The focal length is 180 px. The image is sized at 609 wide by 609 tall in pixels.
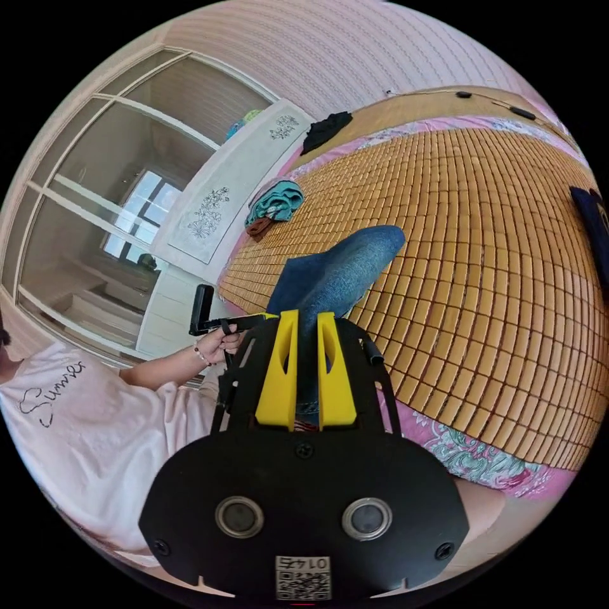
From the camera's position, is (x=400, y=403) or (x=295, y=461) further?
(x=400, y=403)

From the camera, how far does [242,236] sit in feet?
4.10

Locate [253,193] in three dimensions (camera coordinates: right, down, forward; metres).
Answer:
(-0.440, -0.970, 1.250)

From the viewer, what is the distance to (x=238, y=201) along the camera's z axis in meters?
1.21

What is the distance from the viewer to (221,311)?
1361 mm

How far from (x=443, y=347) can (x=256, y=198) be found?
1041 mm

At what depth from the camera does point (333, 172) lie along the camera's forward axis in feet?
2.23

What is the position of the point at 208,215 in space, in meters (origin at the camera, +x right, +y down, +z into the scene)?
(-0.743, -0.720, 1.116)

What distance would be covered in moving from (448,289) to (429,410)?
0.20m

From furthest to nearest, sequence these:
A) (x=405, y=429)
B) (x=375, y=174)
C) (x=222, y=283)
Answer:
(x=222, y=283), (x=375, y=174), (x=405, y=429)

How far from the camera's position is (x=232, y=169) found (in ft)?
3.58

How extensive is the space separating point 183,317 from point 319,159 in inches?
61.51

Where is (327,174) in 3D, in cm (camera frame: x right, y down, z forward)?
(10.1, -65.5, 71.1)

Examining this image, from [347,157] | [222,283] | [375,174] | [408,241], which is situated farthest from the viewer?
[222,283]

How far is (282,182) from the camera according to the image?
0.75m

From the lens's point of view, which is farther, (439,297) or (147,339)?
(147,339)

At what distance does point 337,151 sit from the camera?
0.77 m

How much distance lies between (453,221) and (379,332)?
0.28 metres

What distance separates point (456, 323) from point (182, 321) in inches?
66.15

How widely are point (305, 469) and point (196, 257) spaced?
1.47 meters

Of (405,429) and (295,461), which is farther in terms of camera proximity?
(405,429)

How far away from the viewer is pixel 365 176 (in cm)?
51.4

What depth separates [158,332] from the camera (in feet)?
3.87
